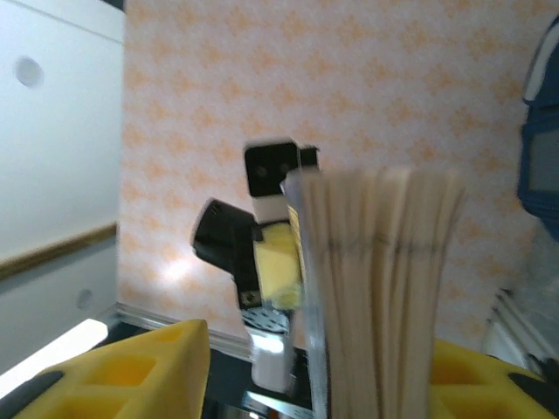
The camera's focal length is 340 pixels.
| measured depth of pixel column 162, row 335 | 7.9 cm |
| pixel column 265, row 124 compared to pixel column 1, row 169, nearer | Pixel column 265, row 124 |
| straight-line distance pixel column 538, row 17 to pixel column 265, row 124 | 54.2 cm |
